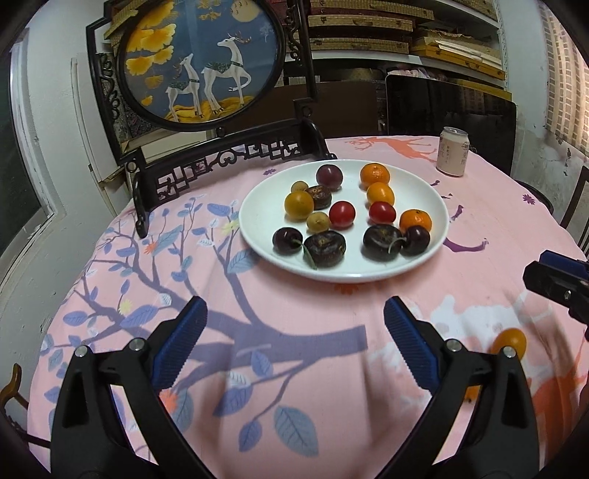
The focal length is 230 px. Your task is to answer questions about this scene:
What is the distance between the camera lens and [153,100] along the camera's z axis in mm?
275

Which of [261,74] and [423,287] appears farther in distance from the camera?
[261,74]

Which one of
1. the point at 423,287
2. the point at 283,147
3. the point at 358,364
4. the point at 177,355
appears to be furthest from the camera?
the point at 283,147

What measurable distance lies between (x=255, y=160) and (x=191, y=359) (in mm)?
399

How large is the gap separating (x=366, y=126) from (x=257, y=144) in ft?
2.770

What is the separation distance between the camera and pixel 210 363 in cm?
15.7

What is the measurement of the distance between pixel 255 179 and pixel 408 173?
26.9 cm

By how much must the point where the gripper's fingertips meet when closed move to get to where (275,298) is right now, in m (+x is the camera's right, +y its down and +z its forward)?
(-0.017, 0.026, 0.075)

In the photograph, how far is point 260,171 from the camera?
0.438 metres

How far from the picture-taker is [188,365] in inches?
6.10

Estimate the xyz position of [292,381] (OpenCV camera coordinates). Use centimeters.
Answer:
(-0.1, 11.0, 14.3)

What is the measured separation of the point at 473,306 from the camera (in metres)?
0.161

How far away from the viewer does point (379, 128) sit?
103.3cm

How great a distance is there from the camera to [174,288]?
8.93 inches

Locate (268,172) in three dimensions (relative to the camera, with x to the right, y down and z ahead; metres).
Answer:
(-0.051, -0.118, 0.428)

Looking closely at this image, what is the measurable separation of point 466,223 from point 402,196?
104 mm

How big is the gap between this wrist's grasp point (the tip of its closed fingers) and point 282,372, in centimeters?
7.4

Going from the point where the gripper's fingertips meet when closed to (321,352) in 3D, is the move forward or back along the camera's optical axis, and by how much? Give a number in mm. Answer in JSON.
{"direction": "forward", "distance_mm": 29}

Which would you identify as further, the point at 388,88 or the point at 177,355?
the point at 388,88

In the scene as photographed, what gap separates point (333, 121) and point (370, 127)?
0.196 meters

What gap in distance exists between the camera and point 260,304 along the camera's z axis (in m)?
0.202

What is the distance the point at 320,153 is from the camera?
0.434m

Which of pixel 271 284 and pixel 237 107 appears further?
pixel 237 107

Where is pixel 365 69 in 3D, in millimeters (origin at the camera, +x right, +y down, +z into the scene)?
(370, -853, 913)

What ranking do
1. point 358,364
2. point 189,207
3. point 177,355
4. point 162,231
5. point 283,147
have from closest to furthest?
point 177,355 → point 358,364 → point 162,231 → point 189,207 → point 283,147

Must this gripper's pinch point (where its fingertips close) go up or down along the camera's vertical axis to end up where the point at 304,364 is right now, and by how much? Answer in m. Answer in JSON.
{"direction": "down", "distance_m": 0.065}

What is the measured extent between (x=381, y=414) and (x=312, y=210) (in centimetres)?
23.0
